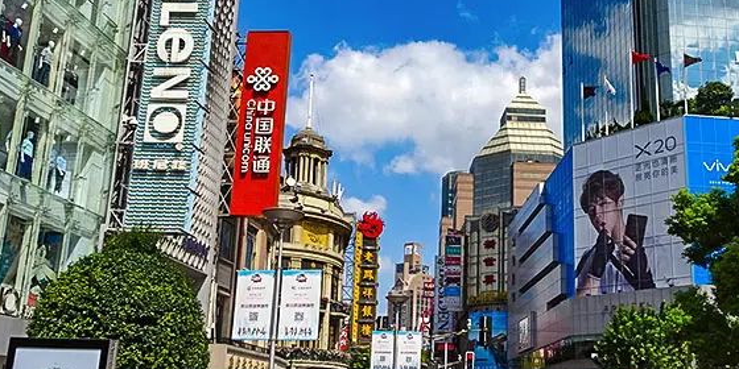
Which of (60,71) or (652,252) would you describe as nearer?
(60,71)

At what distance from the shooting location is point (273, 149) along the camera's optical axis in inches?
1372

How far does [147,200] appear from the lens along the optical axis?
1199 inches

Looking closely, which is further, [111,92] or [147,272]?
[111,92]

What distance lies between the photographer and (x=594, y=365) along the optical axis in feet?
202

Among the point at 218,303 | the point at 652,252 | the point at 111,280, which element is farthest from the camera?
the point at 652,252

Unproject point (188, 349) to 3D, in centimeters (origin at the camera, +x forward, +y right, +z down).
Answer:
(2297, -507, 468)

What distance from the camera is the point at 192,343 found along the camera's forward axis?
23233 mm

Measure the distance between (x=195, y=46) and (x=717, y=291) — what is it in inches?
837

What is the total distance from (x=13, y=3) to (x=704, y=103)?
5412 cm

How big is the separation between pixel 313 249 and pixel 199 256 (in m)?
34.7

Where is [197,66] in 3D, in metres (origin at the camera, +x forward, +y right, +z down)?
(30.99, -6.39, -4.40)

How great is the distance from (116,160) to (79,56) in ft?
13.1

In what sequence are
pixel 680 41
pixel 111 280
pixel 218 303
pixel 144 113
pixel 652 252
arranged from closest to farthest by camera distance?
pixel 111 280 < pixel 144 113 < pixel 218 303 < pixel 652 252 < pixel 680 41

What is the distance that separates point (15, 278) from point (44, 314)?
3.72m

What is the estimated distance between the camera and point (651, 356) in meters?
44.4

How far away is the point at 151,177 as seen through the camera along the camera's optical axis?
1206 inches

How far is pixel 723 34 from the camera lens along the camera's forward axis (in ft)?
236

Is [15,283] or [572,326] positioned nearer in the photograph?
[15,283]

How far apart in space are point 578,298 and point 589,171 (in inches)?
417

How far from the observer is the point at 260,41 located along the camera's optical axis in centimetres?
3663

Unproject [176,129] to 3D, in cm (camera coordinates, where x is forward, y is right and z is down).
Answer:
(3034, -704, -199)

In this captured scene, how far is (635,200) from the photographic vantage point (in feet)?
200
